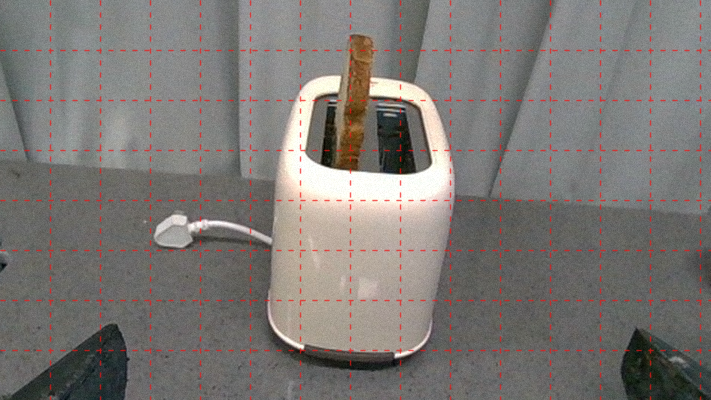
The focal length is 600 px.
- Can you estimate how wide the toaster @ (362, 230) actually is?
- It's about 12.3 cm across.
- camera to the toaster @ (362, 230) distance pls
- Looks like 40.5 cm.
